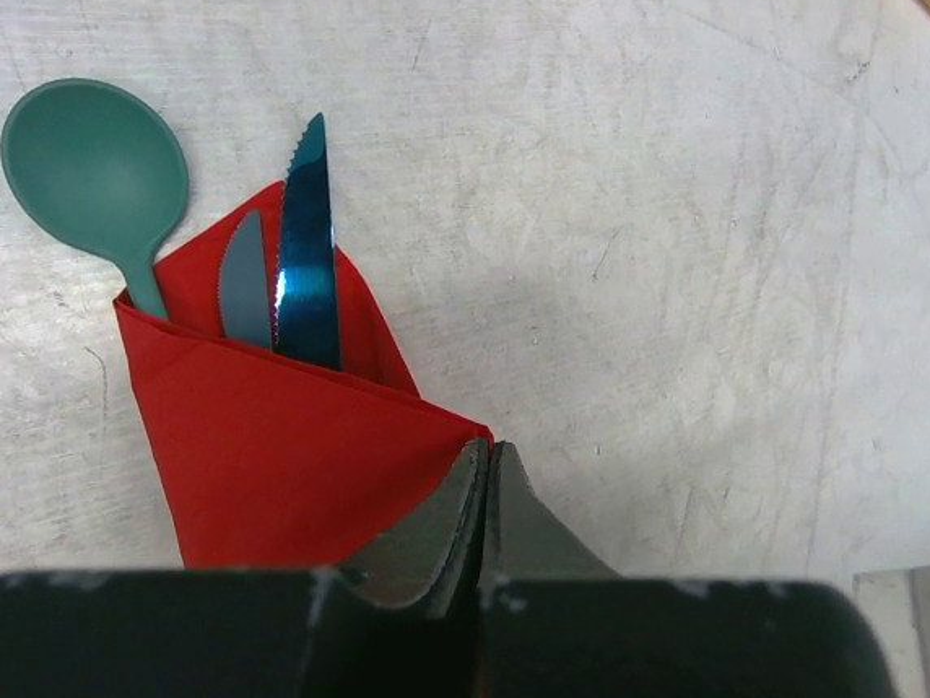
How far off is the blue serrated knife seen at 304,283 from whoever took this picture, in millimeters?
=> 198 millimeters
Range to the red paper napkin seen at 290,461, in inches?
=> 7.2 inches
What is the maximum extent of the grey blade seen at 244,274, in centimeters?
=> 3.5 centimeters
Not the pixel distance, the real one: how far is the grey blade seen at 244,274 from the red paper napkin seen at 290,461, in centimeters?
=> 5.9 centimeters
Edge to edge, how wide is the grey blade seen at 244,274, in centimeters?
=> 1.3 centimeters
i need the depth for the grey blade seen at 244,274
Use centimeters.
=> 19.2 centimeters
